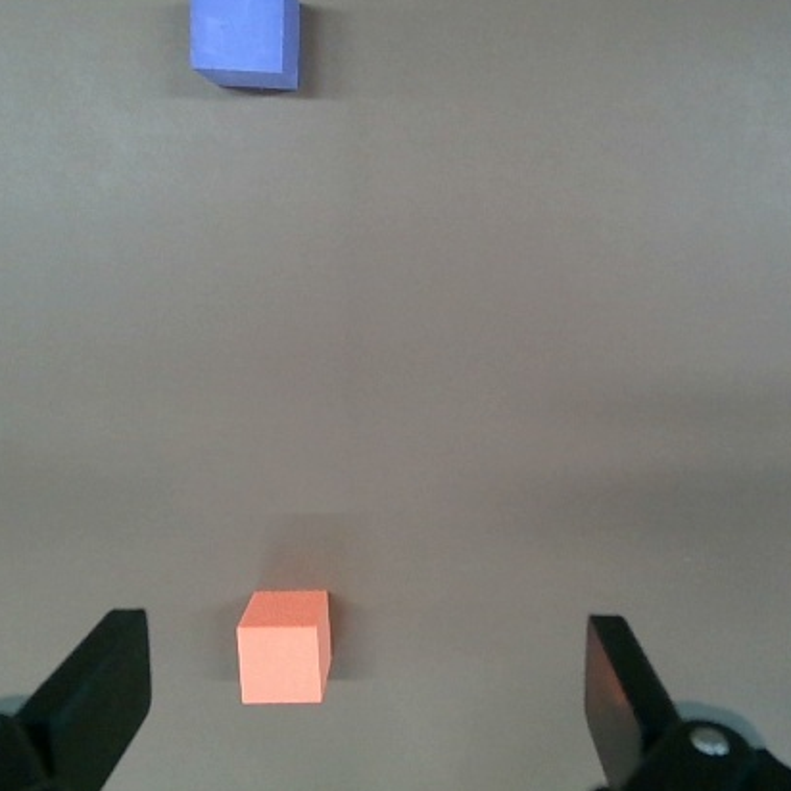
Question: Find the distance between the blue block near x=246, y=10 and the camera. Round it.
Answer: about 47 cm

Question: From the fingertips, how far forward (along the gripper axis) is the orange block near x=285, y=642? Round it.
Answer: about 37 cm

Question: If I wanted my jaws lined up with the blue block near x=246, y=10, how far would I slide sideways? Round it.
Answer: left: 10 cm

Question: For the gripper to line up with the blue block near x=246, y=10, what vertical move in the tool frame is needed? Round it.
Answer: up: 24 cm

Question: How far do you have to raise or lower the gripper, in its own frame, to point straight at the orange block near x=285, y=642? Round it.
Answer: down: 20 cm

